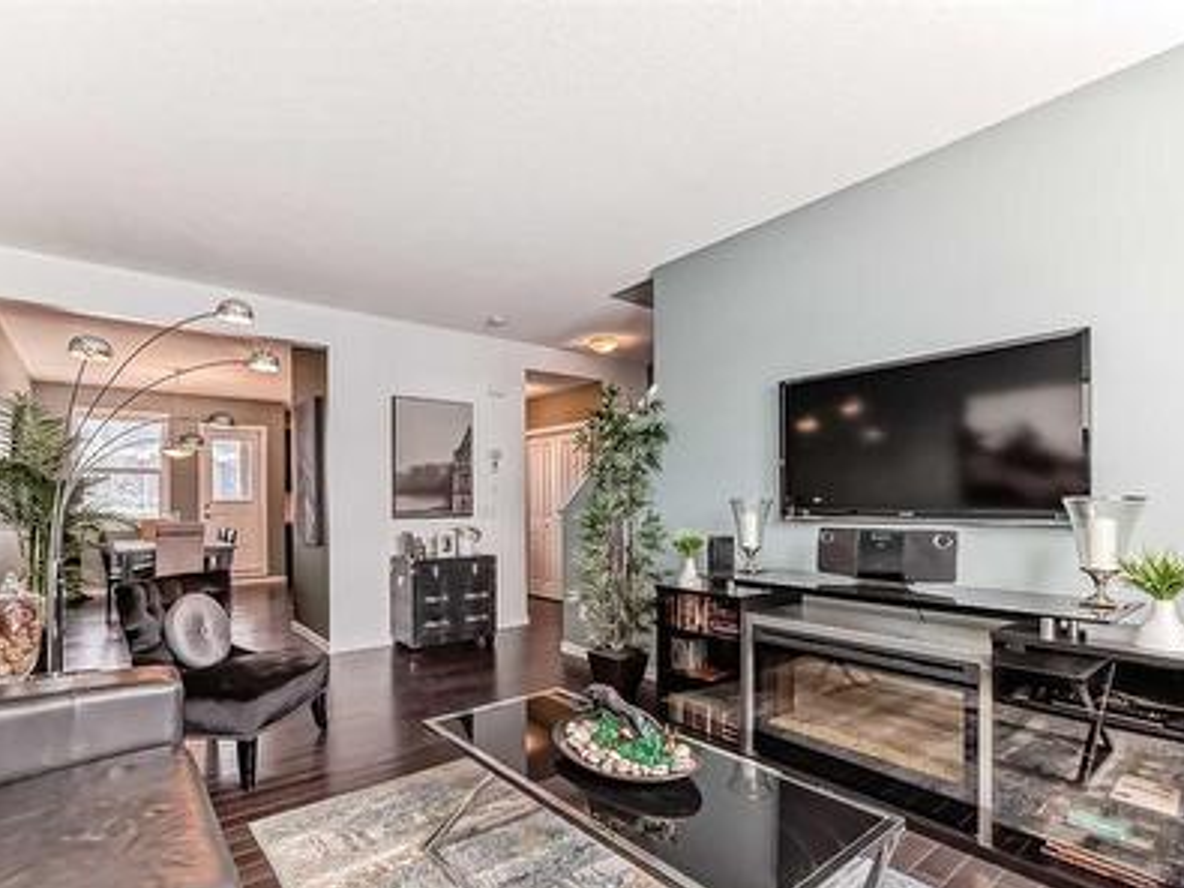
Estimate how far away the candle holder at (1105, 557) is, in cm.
211.7
